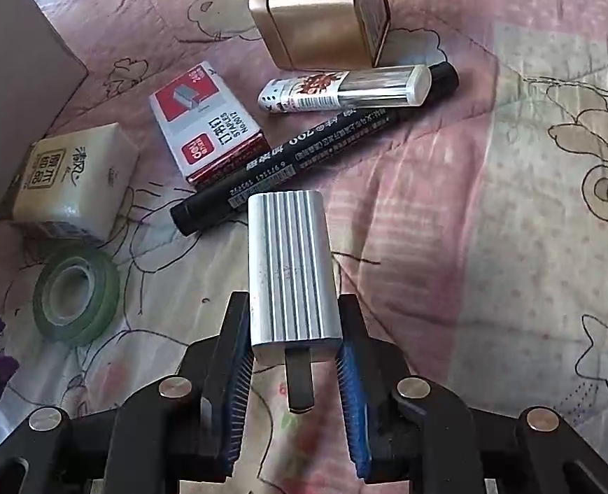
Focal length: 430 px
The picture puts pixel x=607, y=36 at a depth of 16.1 centimetres.
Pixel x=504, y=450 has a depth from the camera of 7.0 centimetres.
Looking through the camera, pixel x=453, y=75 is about 16.7 centimetres away.
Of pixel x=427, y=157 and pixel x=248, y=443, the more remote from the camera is pixel x=427, y=157.
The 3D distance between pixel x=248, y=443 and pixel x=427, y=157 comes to 12.6 centimetres.
